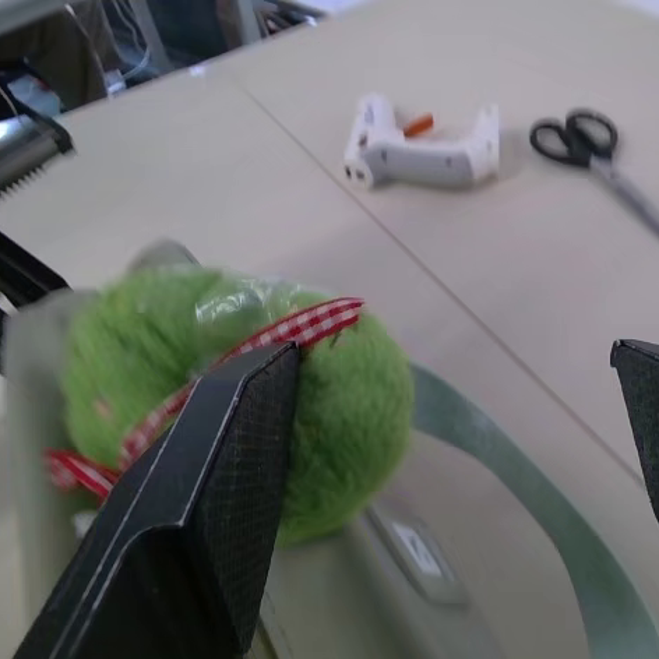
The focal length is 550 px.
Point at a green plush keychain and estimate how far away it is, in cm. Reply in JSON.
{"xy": [162, 324], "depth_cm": 11.5}
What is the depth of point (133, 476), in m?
0.061
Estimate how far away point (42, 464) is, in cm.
12.2
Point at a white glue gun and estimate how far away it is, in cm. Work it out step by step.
Position in the image: (379, 154)
Edge pixels: (349, 141), (499, 141)
Apparent size = 499 − 349 = 150 px
True size ≈ 12.4 cm
Distance = focal length × true size / apparent size = 550 × 12.4 / 150 = 45.5 cm
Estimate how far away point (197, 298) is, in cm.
11.7
